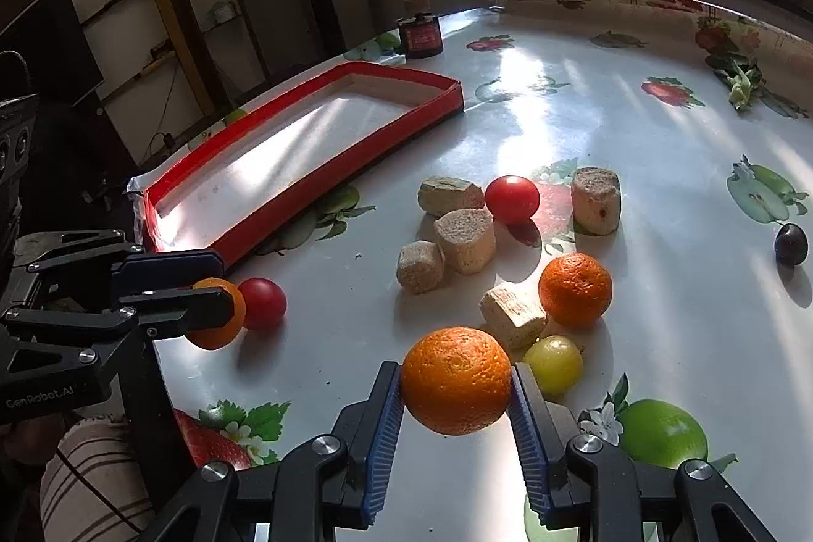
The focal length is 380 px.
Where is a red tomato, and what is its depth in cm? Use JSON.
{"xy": [510, 196], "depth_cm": 22.1}
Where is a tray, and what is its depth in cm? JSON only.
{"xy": [228, 194], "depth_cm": 31.4}
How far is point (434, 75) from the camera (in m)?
0.342
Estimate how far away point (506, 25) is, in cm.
54.8
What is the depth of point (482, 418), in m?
0.105
